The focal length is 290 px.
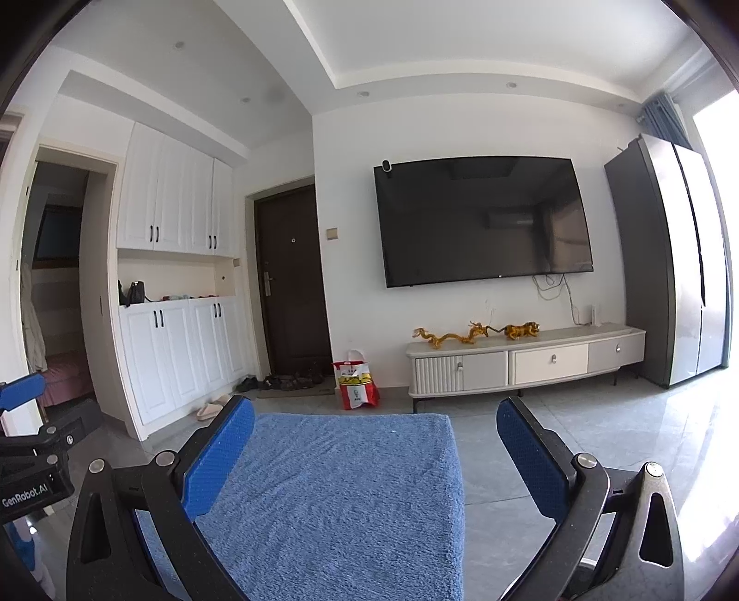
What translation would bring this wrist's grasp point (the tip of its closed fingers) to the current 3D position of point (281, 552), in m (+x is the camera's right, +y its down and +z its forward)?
(-0.132, 0.288, 0.143)

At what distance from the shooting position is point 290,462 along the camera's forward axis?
523 mm

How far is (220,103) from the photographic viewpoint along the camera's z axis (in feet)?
5.071

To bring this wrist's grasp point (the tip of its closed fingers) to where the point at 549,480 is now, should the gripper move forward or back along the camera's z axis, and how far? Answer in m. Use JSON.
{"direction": "back", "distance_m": 0.063}

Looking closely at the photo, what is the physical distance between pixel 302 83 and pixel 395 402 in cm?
234.5

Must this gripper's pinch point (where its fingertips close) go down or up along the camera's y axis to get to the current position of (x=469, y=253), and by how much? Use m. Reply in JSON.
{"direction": "up", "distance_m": 0.440}

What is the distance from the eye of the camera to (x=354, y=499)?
39.9 cm

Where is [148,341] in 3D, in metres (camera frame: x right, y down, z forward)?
(-1.597, 0.188, 1.516)

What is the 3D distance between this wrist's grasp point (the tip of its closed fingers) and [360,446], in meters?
0.514

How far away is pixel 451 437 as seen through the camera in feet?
1.846

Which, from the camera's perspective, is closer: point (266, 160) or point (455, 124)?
point (455, 124)

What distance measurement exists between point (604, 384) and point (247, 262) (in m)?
3.274

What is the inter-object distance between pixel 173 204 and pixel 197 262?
68.5 cm

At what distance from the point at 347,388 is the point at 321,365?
969 millimetres

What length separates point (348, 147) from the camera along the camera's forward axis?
190.4cm

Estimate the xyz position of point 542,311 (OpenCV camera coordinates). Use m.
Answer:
(1.158, -0.022, 1.757)

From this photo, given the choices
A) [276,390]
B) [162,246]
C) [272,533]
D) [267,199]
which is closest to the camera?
[272,533]

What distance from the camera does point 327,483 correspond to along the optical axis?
447 mm

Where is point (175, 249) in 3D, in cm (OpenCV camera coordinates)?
(-159.5, -51.7, 181.6)

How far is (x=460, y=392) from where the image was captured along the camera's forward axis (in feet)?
5.370

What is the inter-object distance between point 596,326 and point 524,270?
712mm

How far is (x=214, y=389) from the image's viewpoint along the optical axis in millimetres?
2165

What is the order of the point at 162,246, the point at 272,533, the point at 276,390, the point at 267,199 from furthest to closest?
the point at 267,199 > the point at 276,390 > the point at 162,246 > the point at 272,533

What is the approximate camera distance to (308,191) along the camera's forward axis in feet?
8.554

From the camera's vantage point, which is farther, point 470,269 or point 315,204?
point 315,204

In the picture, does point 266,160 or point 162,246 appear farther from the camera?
point 266,160

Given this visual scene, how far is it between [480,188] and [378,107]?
3.442ft
